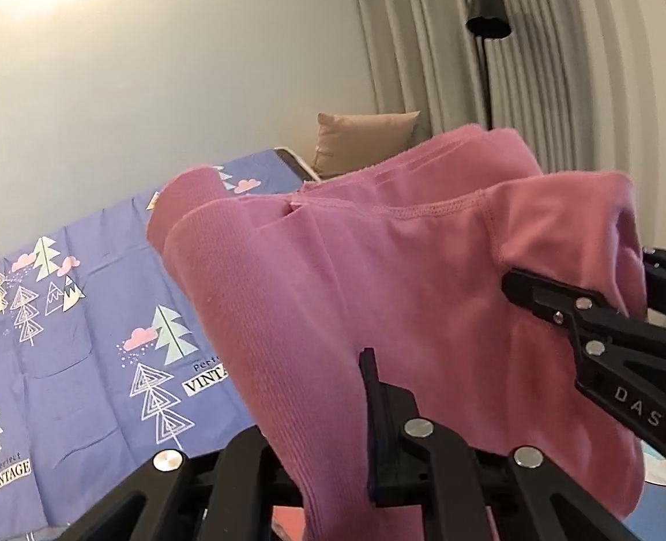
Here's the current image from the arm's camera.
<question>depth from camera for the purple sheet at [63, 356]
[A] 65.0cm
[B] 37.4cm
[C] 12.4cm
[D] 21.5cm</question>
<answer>A</answer>
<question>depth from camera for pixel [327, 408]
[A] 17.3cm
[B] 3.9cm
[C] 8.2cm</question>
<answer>C</answer>
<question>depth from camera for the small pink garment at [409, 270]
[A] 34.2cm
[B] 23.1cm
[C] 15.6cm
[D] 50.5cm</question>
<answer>C</answer>
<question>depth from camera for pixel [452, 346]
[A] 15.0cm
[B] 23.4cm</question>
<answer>A</answer>
